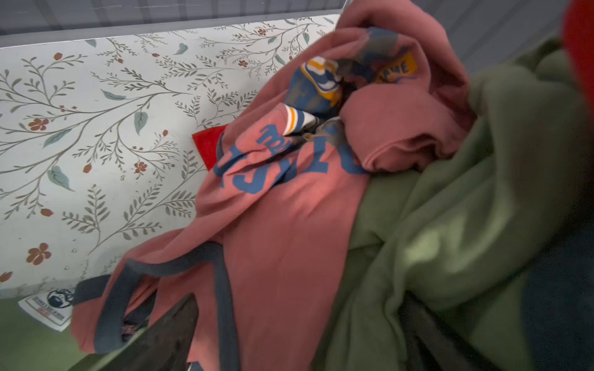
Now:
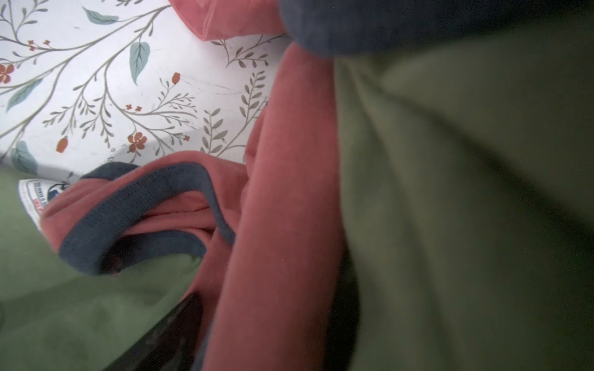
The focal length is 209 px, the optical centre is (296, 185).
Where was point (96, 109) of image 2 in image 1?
[111, 148]
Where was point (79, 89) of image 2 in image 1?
[99, 136]
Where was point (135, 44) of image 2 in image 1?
[138, 113]
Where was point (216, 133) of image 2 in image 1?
[191, 163]
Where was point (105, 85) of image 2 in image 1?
[117, 134]
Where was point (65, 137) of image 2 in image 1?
[89, 164]
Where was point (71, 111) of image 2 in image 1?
[93, 149]
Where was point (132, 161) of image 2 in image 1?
[137, 178]
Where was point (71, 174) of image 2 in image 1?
[94, 186]
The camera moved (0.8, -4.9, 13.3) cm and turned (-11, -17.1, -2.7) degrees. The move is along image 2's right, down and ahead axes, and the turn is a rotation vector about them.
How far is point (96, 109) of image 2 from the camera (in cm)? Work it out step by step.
Same point in image 1: (111, 148)
Lens distortion: small
With the camera's turn undone = (111, 148) rotated by (11, 17.1, 2.7) degrees = (198, 109)
Shift in x = 198 - 96 = 102 px
Pixels from centre = 198 - 296 = -98 px
Depth = (focal length × move right - pixels from centre × move ahead) / shift = (209 × 0.8 - (-98) × 13.3) / 102 = (167.2 - (-1303.4)) / 102 = 1470.6 / 102 = 14.4 cm
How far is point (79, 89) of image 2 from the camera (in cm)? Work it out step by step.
Same point in image 1: (99, 136)
Lens distortion: small
With the camera's turn undone = (99, 136) rotated by (11, 17.1, 2.7) degrees = (188, 99)
Shift in x = 188 - 79 = 109 px
Pixels from centre = 188 - 296 = -108 px
Depth = (focal length × move right - pixels from centre × move ahead) / shift = (209 × 0.8 - (-108) × 13.3) / 109 = (167.2 - (-1436.4)) / 109 = 1603.6 / 109 = 14.7 cm
